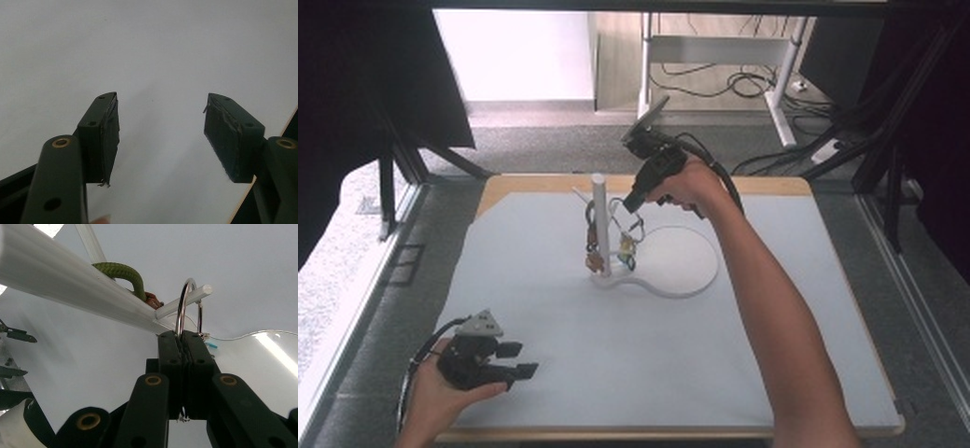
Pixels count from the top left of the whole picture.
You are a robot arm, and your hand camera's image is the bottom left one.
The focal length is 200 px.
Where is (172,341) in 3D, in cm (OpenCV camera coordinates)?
(1.2, 0.3, 10.3)

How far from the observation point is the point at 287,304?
0.245 meters

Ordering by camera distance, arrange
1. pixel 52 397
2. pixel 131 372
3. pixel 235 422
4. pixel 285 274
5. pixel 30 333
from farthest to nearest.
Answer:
pixel 30 333
pixel 52 397
pixel 131 372
pixel 285 274
pixel 235 422

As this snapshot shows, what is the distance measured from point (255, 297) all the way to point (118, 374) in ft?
0.748

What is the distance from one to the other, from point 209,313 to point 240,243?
105 mm

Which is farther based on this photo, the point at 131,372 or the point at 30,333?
the point at 30,333

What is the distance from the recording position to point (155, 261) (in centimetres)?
31.3

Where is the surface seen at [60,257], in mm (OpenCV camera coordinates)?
(-28, -25, 65)

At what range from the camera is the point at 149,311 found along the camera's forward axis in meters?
0.147

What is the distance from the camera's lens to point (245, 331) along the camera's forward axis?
0.260 metres

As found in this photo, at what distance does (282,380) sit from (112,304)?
23.7cm

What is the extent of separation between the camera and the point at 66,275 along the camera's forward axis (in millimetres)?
69

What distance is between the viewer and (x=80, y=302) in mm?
84

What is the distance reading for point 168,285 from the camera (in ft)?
0.995

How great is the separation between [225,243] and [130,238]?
0.151 meters

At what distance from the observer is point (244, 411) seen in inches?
2.10

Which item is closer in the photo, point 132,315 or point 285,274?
point 132,315

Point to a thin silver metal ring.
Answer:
(182, 303)
